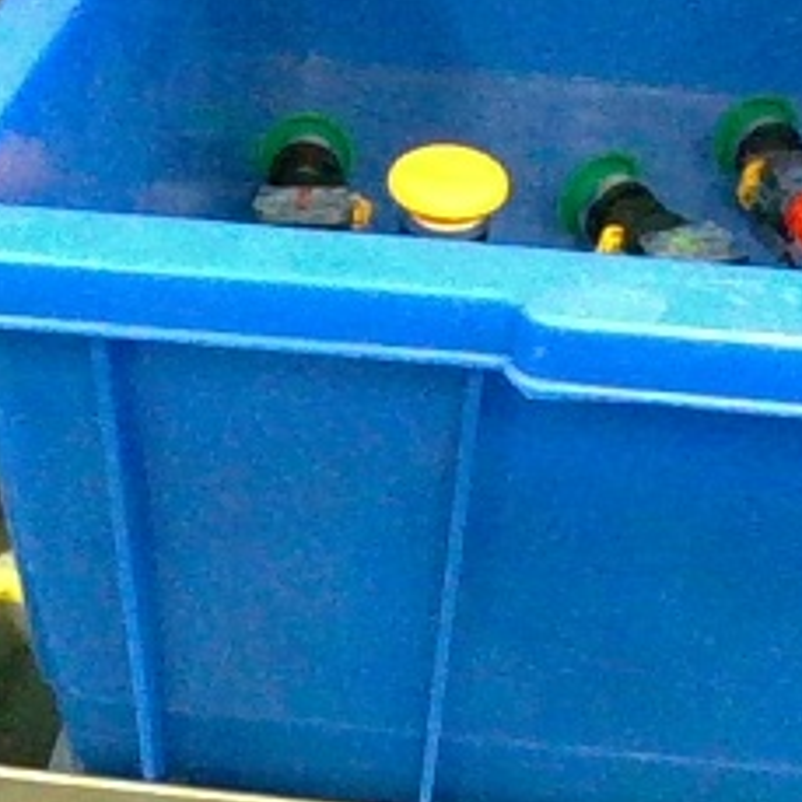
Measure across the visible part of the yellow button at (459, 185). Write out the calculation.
Actual size: about 4.5 cm
Edge pixels: (390, 185), (509, 185)
Size in pixels = 509 - 390 = 119 px
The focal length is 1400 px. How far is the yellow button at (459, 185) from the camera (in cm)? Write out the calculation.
Distance from the camera = focal length * actual size / size in pixels = 1400 * 4.5 / 119 = 52.9 cm
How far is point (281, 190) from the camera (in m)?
0.517
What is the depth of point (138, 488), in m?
0.270
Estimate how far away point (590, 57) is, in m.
0.662
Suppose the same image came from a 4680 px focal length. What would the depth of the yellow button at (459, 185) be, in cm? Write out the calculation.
Distance from the camera = focal length * actual size / size in pixels = 4680 * 4.5 / 119 = 177.0 cm
